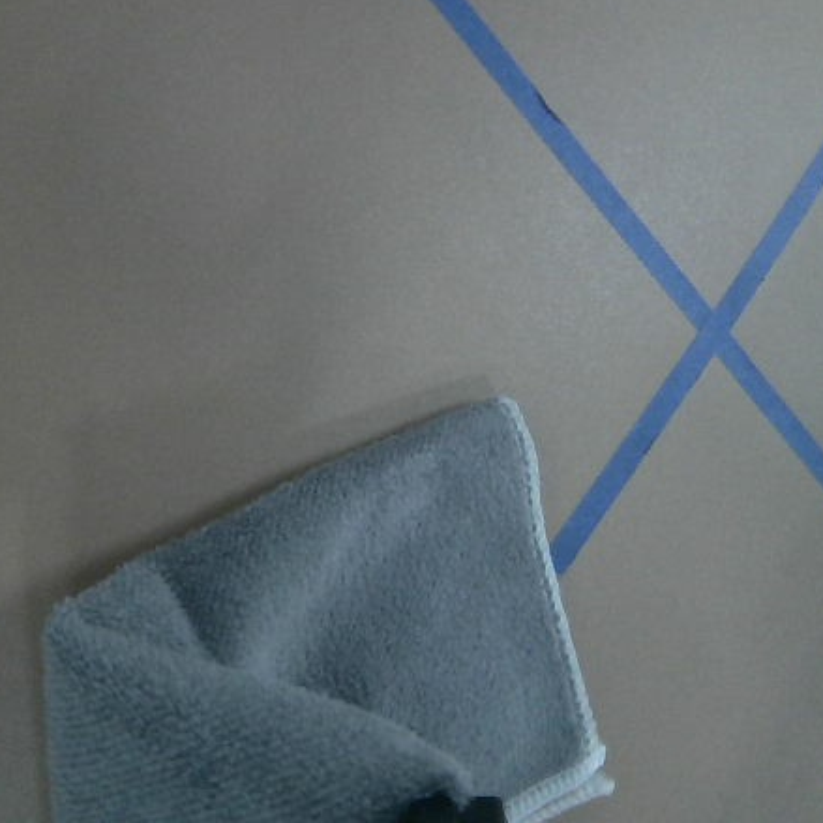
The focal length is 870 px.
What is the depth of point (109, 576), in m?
0.207
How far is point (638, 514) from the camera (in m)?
0.271
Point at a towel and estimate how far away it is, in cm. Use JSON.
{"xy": [347, 653], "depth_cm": 22.5}
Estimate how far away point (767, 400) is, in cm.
29.7
